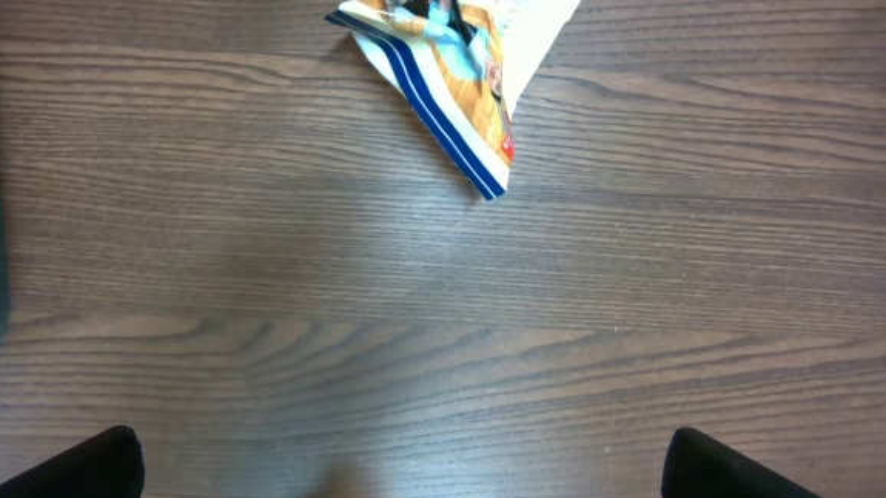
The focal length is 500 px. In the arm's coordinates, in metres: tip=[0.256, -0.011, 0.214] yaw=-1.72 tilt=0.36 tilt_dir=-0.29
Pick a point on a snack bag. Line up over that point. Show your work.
Snack bag: at (435, 43)
Where the gripper would land: (374, 297)
Gap right in the image ≈ 0.029 m
Gap up in the image ≈ 0.133 m
Image right, in the arm's axes = (cos(yaw), sin(yaw)) = (cos(-1.72), sin(-1.72)) = (-0.149, -0.989)
Image up, in the arm's axes = (-sin(yaw), cos(yaw)) = (0.989, -0.149)
Move = gap right × image right + gap up × image up = 0.029 × (-0.149, -0.989) + 0.133 × (0.989, -0.149) = (0.127, -0.048) m
New position = tip + move = (0.256, -0.011) + (0.127, -0.048) = (0.383, -0.059) m
Distance to move = √(0.127² + (-0.048)²) = 0.136 m
Lined up already (within 0.02 m)? 0.136 ≥ 0.02, so no
